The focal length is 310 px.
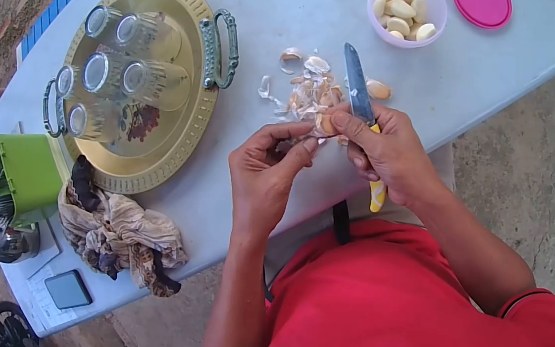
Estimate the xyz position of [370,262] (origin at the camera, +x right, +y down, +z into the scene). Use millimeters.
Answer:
(118, 118, 376)

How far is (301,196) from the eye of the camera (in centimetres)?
39.2

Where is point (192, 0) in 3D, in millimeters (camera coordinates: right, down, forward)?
(-128, -236, 365)

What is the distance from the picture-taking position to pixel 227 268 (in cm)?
33.6

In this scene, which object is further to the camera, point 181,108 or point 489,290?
point 181,108

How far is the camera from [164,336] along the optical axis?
132.5 centimetres

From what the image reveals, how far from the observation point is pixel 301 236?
51.4cm

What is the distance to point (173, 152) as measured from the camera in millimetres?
397

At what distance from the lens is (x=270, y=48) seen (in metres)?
0.381

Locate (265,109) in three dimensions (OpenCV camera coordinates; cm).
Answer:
(-1.6, -8.3, 39.1)

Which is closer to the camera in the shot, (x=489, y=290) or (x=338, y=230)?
(x=489, y=290)

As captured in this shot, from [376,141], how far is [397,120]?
38 mm

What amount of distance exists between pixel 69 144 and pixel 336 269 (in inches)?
18.79

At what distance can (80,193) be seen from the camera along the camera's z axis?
41.7 cm

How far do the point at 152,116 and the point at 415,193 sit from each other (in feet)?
1.226

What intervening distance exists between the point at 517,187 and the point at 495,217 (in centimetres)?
14.9

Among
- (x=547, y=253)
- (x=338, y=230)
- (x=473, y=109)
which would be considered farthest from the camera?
(x=547, y=253)

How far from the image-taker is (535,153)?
0.866 meters

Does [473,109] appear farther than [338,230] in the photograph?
No

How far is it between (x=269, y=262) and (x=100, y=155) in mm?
345

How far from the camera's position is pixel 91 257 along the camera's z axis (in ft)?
1.437

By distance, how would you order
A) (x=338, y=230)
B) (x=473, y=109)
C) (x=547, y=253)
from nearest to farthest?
1. (x=473, y=109)
2. (x=338, y=230)
3. (x=547, y=253)

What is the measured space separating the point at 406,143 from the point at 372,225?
8.24 inches
